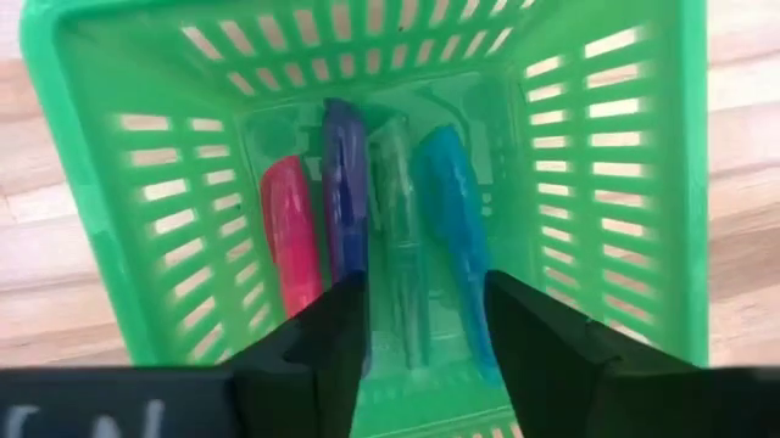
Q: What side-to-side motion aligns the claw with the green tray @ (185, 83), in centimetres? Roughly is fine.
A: left: 6
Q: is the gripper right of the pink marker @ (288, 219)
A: yes
